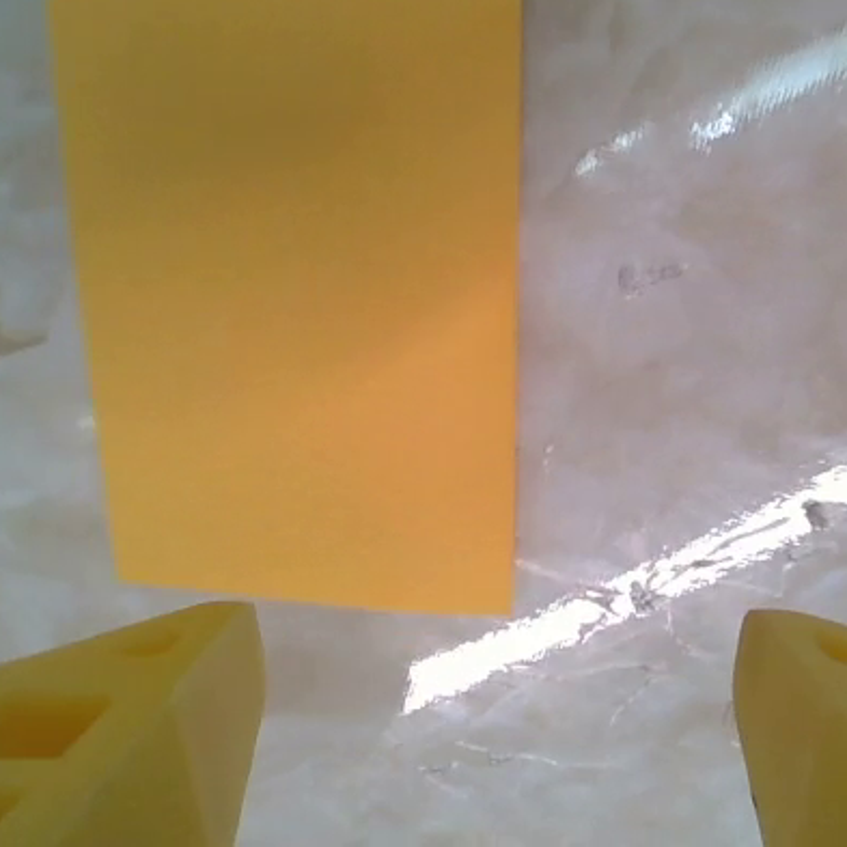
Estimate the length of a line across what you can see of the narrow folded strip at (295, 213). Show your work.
Physical size ≈ 10.0 cm
Opposite edges: (70, 213), (516, 213)
Size in pixels = 516 − 70 = 446 px
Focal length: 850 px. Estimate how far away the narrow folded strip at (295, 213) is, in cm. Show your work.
Distance = focal length × physical size ÷ size in pixels = 850 × 10.0 ÷ 446 = 19.1 cm
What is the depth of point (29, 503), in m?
0.203
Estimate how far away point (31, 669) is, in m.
0.073
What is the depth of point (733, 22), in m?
0.180
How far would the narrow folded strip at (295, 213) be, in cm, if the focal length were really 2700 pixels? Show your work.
Distance = focal length × physical size ÷ size in pixels = 2700 × 10.0 ÷ 446 = 60.5 cm
